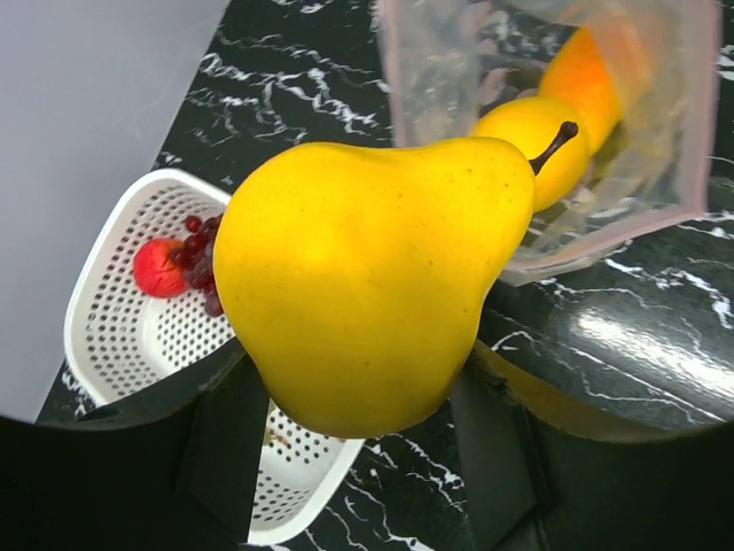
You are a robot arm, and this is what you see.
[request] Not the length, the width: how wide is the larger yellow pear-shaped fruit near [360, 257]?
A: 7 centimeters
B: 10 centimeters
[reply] A
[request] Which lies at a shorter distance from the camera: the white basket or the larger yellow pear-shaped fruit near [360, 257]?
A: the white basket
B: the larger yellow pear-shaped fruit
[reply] B
